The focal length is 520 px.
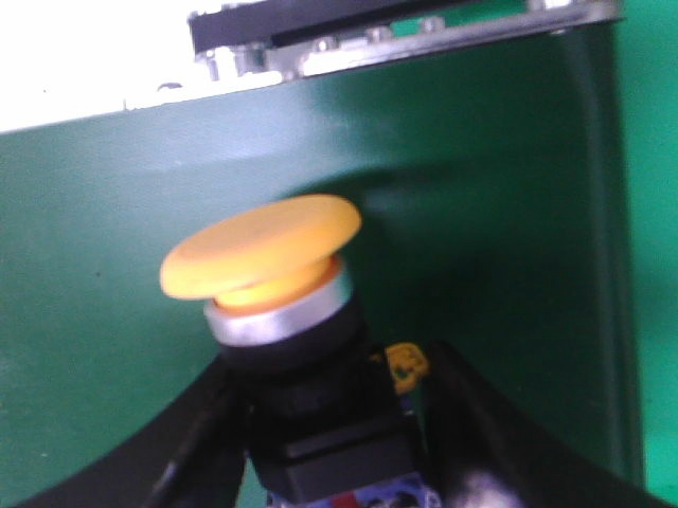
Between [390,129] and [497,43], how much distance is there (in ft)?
0.110

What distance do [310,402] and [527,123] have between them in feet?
0.298

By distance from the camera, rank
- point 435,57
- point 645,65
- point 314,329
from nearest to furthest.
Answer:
point 314,329 < point 435,57 < point 645,65

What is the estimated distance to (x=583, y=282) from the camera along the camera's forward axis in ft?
0.470

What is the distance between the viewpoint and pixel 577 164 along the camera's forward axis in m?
0.137

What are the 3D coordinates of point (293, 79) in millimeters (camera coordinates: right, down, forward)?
(-11, -43, 139)

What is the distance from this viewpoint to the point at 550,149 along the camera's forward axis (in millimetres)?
136

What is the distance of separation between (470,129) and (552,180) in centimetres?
2.5

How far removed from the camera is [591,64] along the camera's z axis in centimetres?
13.2

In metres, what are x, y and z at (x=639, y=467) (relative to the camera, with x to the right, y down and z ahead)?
(0.093, 0.069, 0.161)

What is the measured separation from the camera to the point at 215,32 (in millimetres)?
162

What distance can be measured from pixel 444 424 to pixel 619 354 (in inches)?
2.93

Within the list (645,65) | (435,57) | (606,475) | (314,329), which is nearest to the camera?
(606,475)

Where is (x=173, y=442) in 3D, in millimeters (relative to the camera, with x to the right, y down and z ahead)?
(-23, 29, 76)

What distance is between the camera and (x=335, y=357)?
0.096 m

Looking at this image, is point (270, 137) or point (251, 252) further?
point (270, 137)

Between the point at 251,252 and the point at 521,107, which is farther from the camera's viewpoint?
the point at 521,107

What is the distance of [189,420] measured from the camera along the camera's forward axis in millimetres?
82

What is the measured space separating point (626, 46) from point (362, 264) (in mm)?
134

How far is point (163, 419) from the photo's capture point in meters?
0.082

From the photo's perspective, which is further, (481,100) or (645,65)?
(645,65)

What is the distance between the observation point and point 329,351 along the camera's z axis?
95 millimetres
